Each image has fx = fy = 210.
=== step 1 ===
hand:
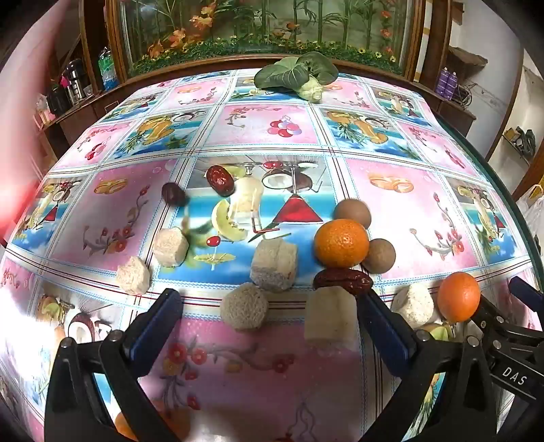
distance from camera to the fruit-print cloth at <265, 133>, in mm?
221
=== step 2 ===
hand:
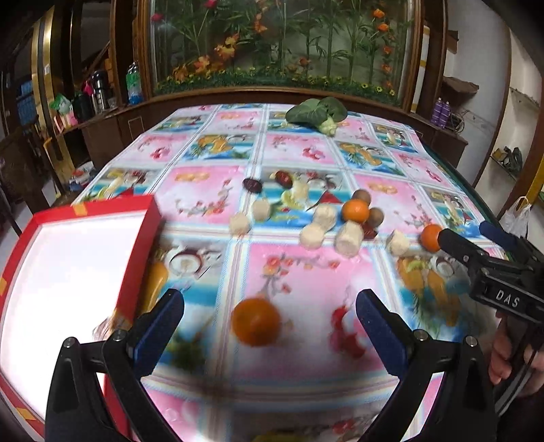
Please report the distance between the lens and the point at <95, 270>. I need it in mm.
150
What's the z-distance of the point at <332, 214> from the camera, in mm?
206
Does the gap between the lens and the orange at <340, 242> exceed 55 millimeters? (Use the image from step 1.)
Yes.
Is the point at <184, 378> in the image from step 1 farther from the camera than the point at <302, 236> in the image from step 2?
No.
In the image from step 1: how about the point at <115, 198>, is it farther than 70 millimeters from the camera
Yes.
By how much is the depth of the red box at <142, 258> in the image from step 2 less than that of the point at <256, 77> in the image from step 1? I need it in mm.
138
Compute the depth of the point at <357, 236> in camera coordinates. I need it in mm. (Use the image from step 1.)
105
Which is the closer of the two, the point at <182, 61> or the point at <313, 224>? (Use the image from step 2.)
point at <313, 224>
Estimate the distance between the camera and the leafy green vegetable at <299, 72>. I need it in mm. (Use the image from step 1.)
263
